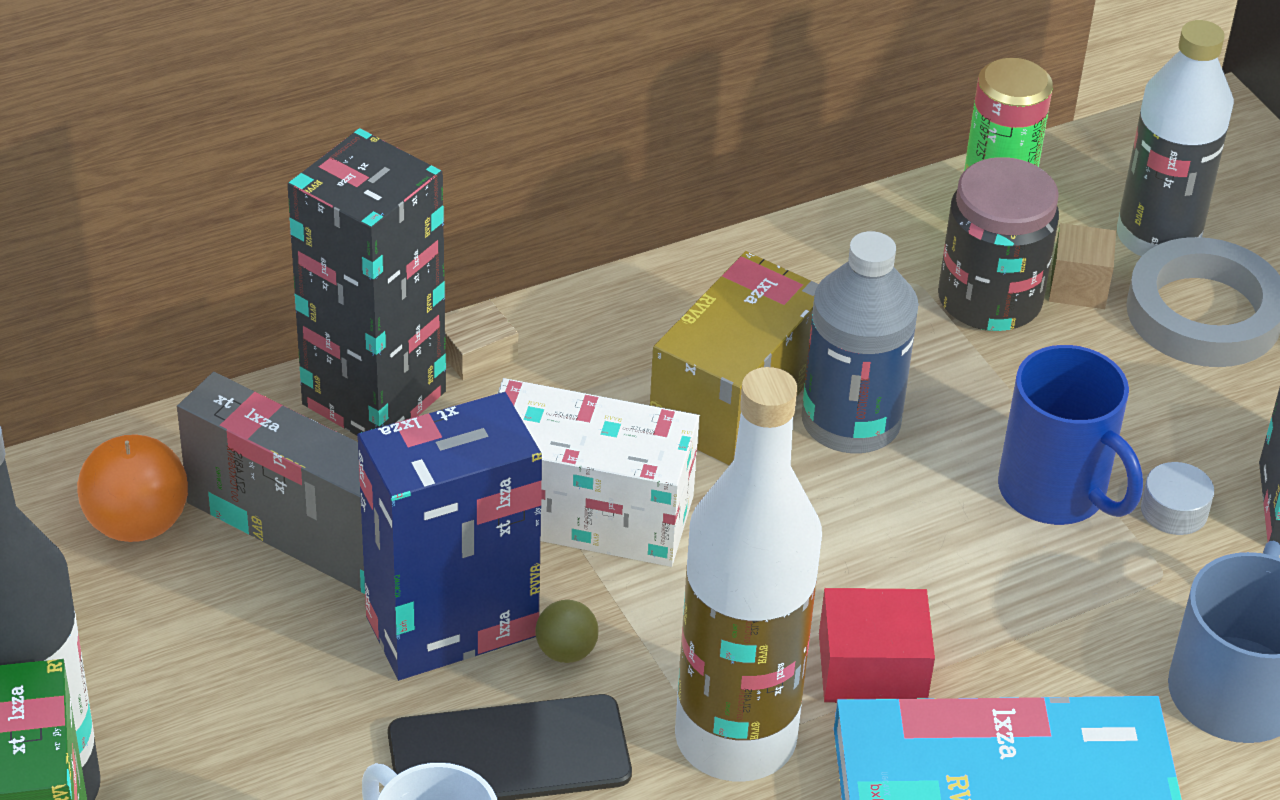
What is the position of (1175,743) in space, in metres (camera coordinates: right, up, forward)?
(0.333, -0.214, 1.768)

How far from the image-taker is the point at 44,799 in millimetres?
1513

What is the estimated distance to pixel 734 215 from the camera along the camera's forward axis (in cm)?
241.1

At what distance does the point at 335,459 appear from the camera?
178.7cm

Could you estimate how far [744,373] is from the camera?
1877 mm

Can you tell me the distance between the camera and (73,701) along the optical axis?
1633mm

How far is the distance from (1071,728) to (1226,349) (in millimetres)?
384

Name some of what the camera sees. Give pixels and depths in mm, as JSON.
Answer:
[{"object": "block", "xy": [876, 644], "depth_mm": 1758}]

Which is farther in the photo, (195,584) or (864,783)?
(195,584)

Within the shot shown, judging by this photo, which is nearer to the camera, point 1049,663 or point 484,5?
point 1049,663

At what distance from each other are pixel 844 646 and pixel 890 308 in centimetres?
23.9

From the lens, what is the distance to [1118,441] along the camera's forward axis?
6.020 feet

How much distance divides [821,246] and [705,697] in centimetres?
50.0

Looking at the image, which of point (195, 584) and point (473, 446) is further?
point (195, 584)

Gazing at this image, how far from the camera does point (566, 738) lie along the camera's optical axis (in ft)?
5.72

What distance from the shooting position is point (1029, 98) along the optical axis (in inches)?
78.96

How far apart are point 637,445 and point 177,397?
0.34 metres

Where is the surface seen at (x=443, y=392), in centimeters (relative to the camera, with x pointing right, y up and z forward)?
(-13.6, 0.5, 196.1)
